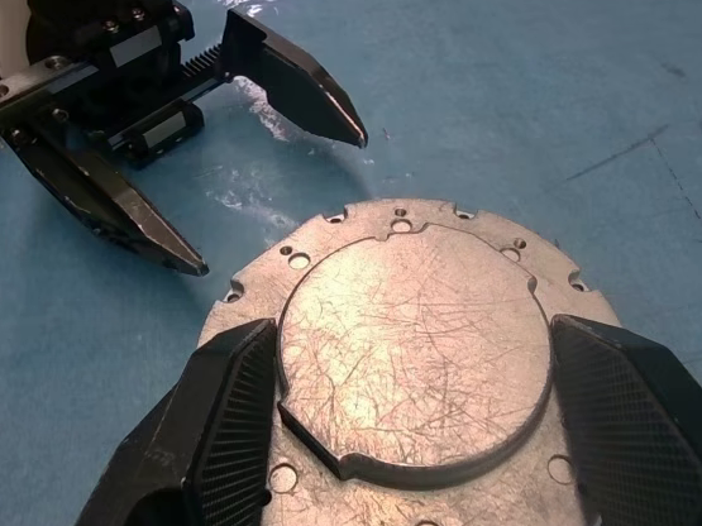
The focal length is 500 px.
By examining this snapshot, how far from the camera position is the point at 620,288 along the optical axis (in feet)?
0.54

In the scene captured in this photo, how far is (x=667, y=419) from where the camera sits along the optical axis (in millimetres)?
65

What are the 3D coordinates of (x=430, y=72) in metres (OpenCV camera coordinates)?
(0.037, -0.088, 0.232)

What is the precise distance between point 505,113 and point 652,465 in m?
0.18

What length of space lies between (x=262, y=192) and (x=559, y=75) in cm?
14.5

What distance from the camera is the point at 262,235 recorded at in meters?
0.18

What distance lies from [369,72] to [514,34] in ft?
0.24

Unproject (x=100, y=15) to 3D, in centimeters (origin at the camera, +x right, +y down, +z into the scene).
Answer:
(-7.6, -7.5, 15.4)

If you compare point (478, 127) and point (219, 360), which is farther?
point (478, 127)

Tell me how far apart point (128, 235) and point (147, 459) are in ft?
0.33

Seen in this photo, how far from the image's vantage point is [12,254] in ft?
0.59

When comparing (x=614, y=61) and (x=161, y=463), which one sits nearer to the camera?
(x=161, y=463)

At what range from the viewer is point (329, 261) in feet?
0.38

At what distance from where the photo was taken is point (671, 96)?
21.5cm

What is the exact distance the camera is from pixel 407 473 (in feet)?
0.28

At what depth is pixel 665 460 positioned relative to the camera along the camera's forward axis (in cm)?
6.4

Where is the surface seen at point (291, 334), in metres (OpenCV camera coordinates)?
(-0.012, 0.015, 0.104)

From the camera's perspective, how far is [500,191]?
19.4 centimetres

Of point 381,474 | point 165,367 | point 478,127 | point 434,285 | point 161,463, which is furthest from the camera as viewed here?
point 478,127

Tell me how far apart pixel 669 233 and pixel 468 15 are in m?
0.15

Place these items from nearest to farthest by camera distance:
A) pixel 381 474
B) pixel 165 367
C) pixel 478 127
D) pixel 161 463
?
pixel 161 463, pixel 381 474, pixel 165 367, pixel 478 127
